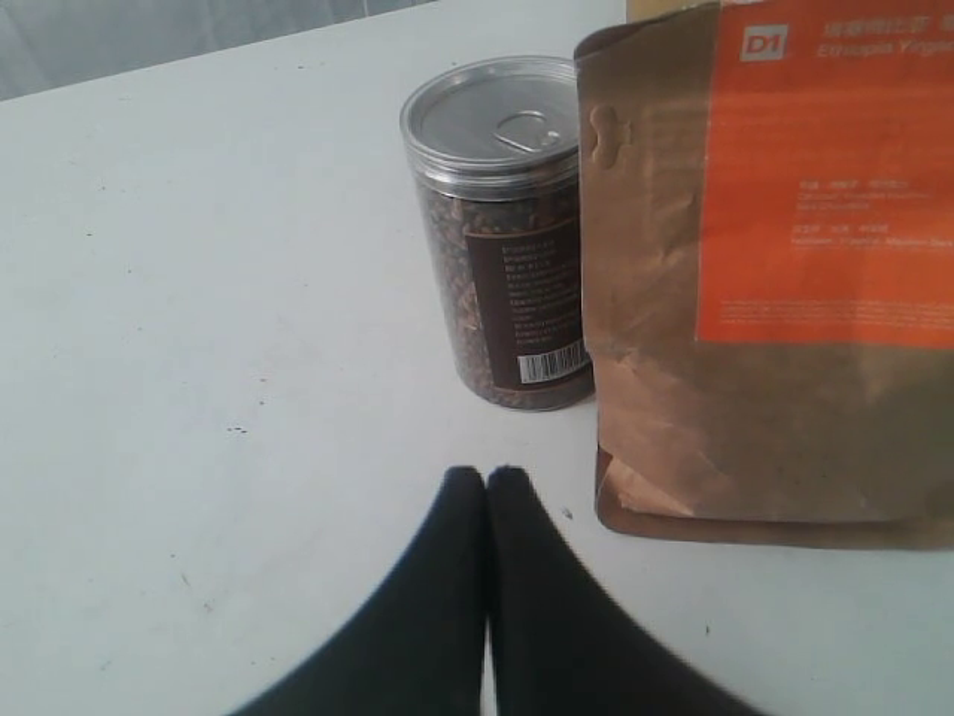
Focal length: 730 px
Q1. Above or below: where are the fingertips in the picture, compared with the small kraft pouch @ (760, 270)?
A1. below

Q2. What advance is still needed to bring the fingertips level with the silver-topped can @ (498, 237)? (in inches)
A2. around 5.4 in

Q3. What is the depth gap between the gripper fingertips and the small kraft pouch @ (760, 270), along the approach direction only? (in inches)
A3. around 3.2 in

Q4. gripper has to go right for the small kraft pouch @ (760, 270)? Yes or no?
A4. yes

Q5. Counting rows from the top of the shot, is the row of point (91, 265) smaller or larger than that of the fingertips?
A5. smaller

